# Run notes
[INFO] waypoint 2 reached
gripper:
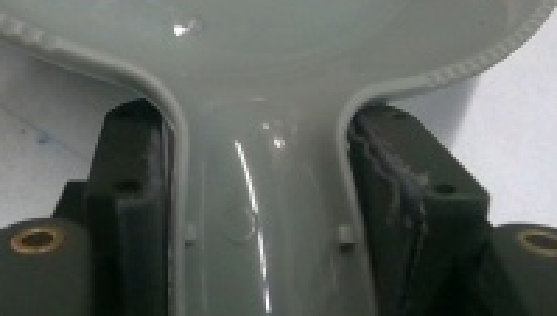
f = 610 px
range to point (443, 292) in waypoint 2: 86 millimeters.
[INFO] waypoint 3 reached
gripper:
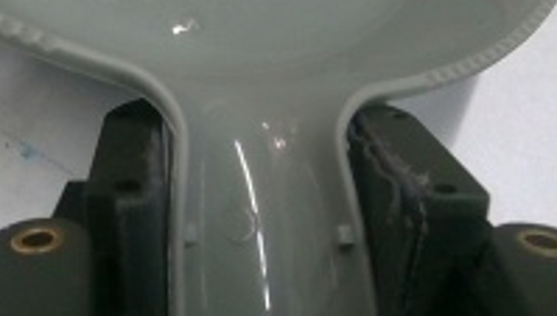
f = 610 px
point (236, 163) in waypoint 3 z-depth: 100 millimeters.
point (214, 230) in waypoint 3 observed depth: 93 millimeters.
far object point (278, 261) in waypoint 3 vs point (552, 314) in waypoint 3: Point (278, 261) in waypoint 3.
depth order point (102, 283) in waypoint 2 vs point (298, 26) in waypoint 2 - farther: Point (298, 26) in waypoint 2.
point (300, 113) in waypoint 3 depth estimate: 108 millimeters.
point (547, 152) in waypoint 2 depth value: 175 millimeters.
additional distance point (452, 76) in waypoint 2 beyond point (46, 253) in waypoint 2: 47 millimeters.
